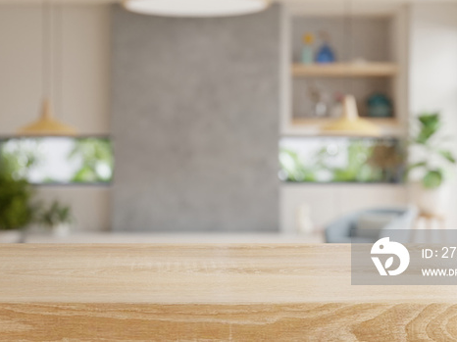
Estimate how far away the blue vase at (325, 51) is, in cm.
759.8
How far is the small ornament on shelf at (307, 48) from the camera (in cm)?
761.7
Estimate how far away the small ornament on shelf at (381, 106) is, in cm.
768.4
